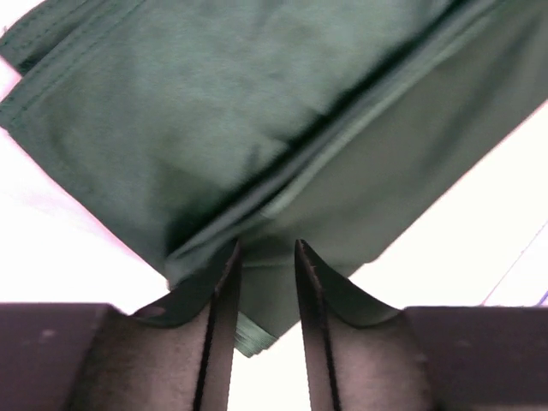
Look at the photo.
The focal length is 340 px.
**Camera distance of the surface at (157, 109), in mm? No need to be exact.**
133mm.

**How much farther than the surface at (66, 193) is the surface at (241, 372) from the camera, in mm? No need to be exact.**
68mm.

**how far behind the surface at (74, 176), depth-wise, is the surface at (498, 187), in mm? No need to be exact.**
93mm.

**Quick sanity check: the surface at (5, 241) more than 80mm out from the camera?**
Yes.

**what depth is the surface at (468, 154) at
Answer in mm. No need to be exact.**
201mm.

**Estimate the true distance between the surface at (498, 187) and the surface at (241, 372). Answer in mm. No need to be exact.**
208mm.

**What distance separates the surface at (157, 109) from the surface at (66, 193), in mm? No need to be exact.**
51mm.

**Report the point-to-point distance between the surface at (468, 154) and the surface at (74, 176). Answer in mm. No need to be exact.**
209mm.

